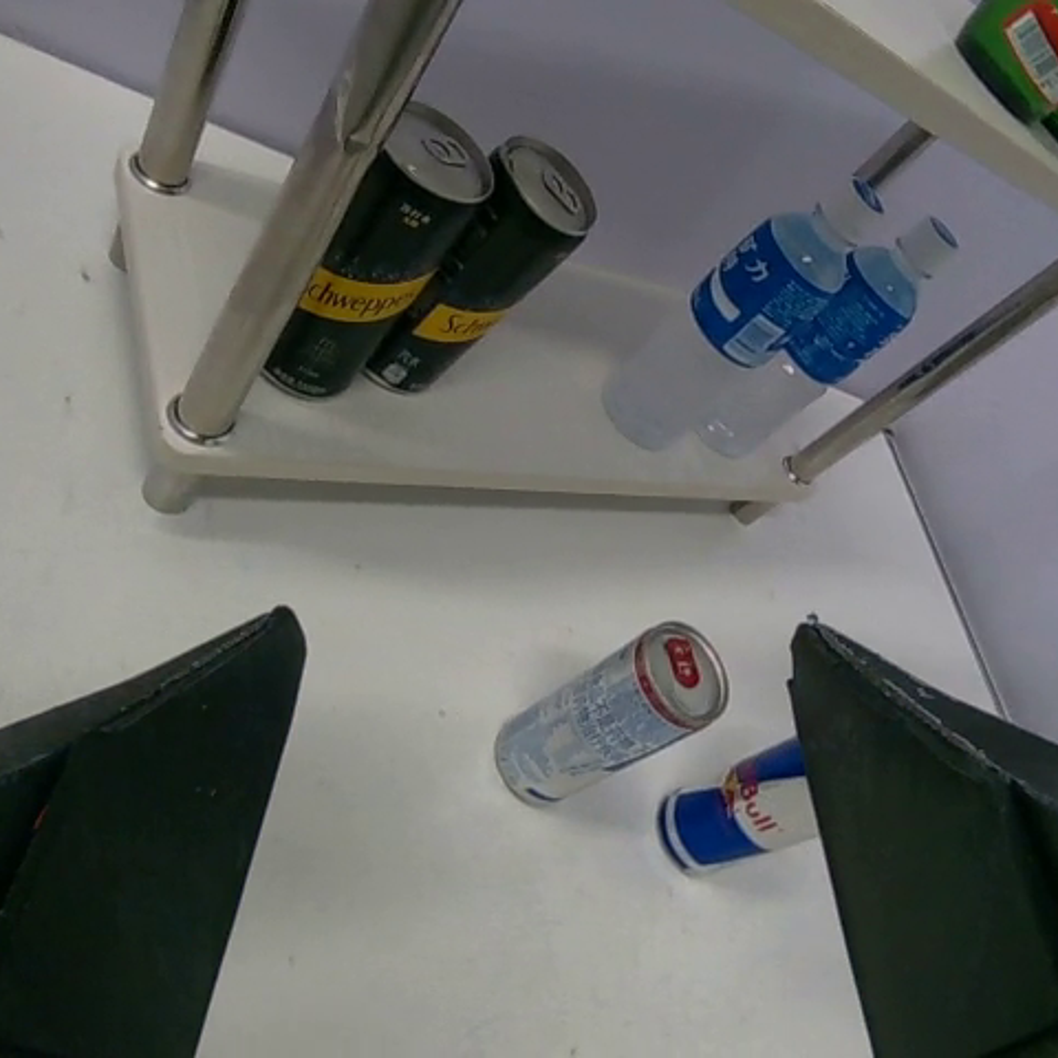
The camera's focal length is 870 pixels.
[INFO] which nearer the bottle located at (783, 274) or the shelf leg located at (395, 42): shelf leg
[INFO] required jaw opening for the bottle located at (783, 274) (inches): 2.3
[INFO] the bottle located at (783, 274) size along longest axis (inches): 8.2
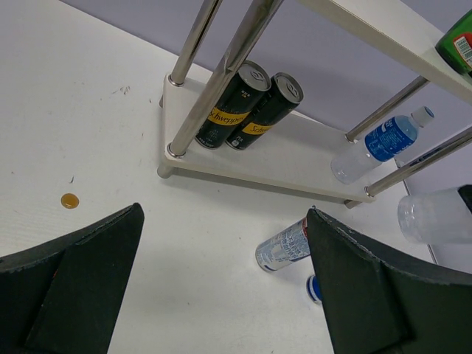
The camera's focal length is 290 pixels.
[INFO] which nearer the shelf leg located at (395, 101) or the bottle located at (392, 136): bottle
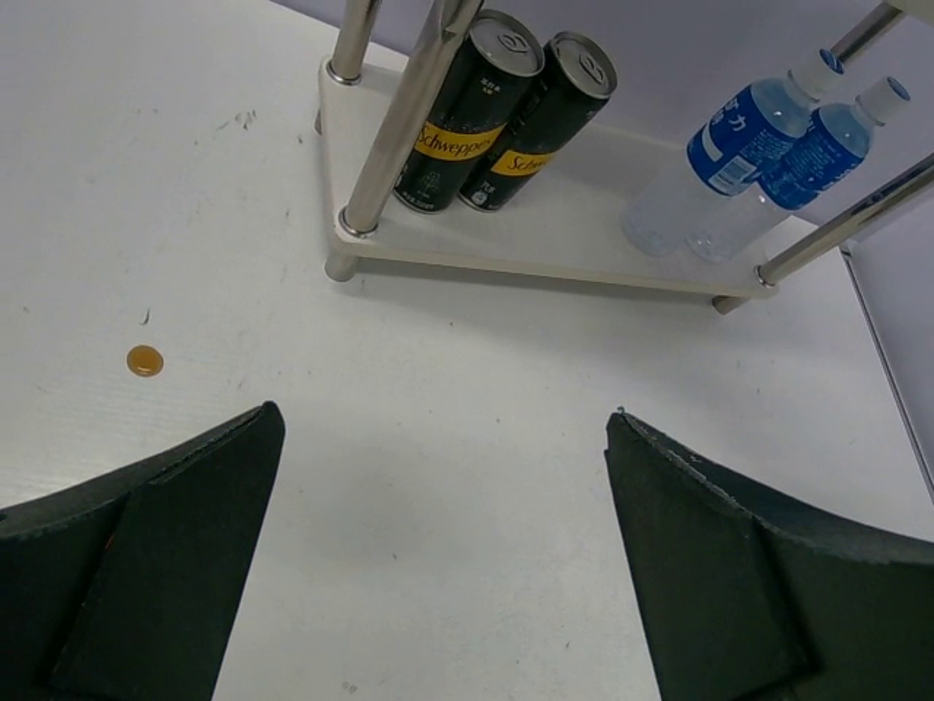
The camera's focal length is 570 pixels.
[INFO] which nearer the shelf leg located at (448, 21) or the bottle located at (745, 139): shelf leg
